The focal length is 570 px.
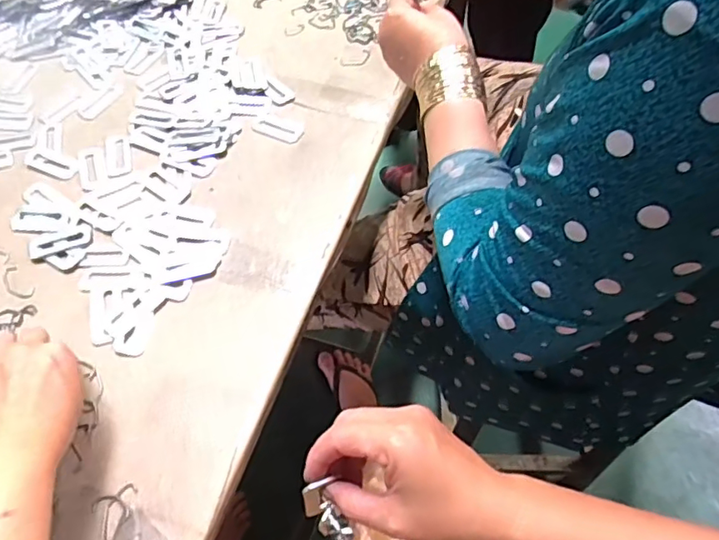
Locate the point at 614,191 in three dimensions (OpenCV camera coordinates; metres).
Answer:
(0.127, -0.039, 0.280)

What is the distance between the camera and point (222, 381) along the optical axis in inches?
19.30

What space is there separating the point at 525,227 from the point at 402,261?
0.993 feet

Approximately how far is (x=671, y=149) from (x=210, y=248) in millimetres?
420

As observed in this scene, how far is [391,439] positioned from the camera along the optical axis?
31.3cm

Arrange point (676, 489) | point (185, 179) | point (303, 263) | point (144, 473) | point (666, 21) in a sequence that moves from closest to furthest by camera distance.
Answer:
1. point (666, 21)
2. point (144, 473)
3. point (303, 263)
4. point (185, 179)
5. point (676, 489)

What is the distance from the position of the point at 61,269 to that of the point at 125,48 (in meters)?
0.338

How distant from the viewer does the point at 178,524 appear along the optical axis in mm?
424

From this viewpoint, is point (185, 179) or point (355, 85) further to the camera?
point (355, 85)

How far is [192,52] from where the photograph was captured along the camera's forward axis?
2.354ft

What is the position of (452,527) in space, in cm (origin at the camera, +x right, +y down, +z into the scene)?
(5.2, 14.3, 31.3)

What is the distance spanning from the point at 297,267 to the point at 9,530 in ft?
1.003

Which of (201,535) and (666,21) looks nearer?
(666,21)

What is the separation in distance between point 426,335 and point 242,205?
249 millimetres

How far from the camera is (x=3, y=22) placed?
2.500 ft

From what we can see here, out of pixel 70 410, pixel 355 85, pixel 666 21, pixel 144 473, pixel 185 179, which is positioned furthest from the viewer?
pixel 355 85

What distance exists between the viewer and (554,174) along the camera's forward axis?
310 mm

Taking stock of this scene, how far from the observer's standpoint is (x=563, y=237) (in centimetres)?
31.6

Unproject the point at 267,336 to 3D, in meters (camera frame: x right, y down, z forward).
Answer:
(-0.084, 0.060, 0.514)

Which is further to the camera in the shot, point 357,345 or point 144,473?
point 357,345

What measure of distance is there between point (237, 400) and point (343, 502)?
0.174m

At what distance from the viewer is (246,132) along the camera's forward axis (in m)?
0.645

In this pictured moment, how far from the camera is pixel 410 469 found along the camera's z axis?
0.312 meters
